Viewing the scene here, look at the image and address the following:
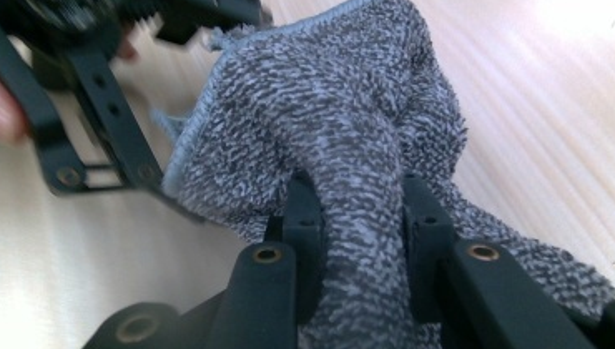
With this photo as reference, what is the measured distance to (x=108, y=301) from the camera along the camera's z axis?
15.9 cm

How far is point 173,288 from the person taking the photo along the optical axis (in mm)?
161

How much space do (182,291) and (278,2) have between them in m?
0.19

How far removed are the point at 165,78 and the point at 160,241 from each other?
0.10 metres

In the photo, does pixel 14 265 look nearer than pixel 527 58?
Yes

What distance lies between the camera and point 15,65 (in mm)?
113

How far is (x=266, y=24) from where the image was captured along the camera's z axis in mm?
169

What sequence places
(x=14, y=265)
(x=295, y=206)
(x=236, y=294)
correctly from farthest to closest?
(x=14, y=265)
(x=295, y=206)
(x=236, y=294)

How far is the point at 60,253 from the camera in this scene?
0.551 ft

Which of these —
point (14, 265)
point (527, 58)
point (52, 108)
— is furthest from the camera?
point (527, 58)

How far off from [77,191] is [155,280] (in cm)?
6.0

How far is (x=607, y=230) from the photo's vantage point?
6.81 inches

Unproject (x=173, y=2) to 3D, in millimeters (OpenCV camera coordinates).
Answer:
(-52, -67, 143)

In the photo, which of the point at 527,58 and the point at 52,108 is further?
the point at 527,58

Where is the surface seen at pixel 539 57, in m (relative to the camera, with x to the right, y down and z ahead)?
(0.147, -0.074, 0.222)

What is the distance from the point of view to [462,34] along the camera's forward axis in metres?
0.23

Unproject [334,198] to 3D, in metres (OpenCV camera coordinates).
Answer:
(0.006, 0.005, 0.081)

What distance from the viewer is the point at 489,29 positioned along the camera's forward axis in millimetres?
232

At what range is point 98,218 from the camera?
0.575ft

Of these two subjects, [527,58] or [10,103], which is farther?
[527,58]

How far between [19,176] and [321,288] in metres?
0.18

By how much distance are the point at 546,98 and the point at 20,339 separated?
289mm

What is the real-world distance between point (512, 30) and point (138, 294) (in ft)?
0.87
